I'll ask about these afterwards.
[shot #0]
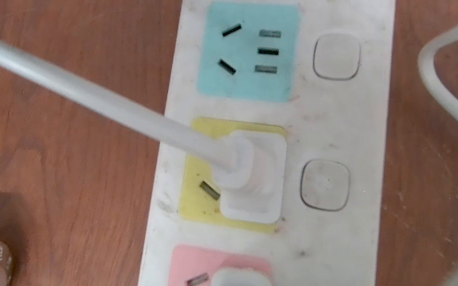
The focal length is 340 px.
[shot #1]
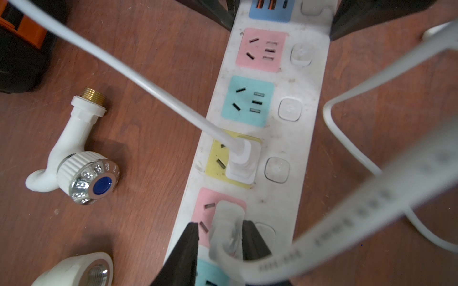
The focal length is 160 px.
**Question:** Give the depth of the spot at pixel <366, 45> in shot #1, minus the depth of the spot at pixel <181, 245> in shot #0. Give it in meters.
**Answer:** 0.039 m

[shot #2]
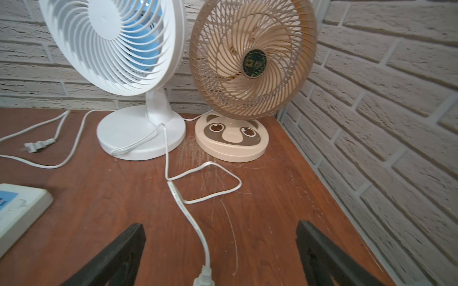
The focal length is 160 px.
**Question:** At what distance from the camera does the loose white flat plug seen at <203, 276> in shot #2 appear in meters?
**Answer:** ~0.217 m

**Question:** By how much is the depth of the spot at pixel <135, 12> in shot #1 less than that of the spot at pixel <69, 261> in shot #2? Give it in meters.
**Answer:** 0.031 m

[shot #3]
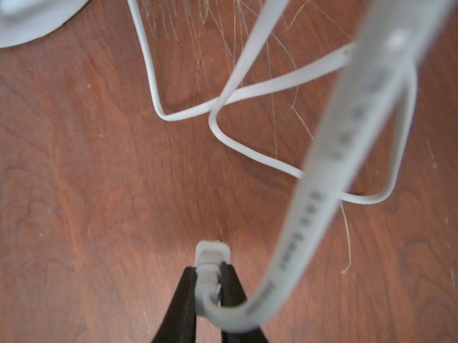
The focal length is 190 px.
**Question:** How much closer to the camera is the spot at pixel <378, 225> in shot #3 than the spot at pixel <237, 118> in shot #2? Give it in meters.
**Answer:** 0.220 m

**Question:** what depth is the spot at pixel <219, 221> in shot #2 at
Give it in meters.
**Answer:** ~0.287 m

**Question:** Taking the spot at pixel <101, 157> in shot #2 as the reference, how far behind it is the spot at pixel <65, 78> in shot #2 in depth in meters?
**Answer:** ~0.078 m

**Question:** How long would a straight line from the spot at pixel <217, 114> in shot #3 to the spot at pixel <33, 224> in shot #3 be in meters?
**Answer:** ~0.157 m

